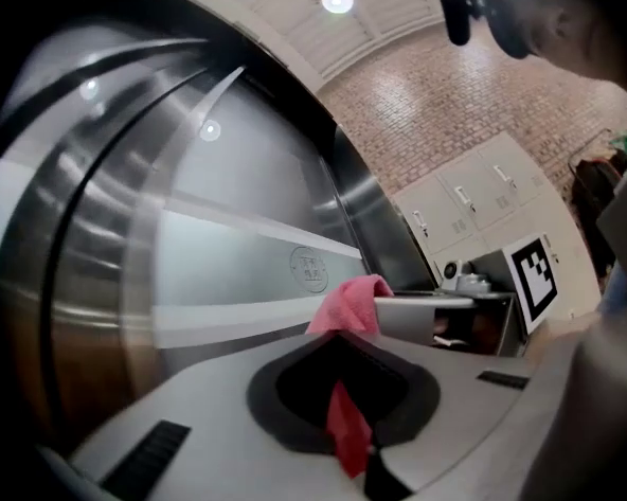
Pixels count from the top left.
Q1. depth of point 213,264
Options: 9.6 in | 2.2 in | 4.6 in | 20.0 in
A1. 9.6 in

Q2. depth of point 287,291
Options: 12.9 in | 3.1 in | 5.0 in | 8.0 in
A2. 12.9 in

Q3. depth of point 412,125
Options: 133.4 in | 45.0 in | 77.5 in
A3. 45.0 in

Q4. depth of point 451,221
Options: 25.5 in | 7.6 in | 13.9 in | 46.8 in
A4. 25.5 in

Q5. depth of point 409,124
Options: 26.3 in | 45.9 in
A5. 45.9 in

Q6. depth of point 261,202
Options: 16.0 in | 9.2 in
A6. 16.0 in

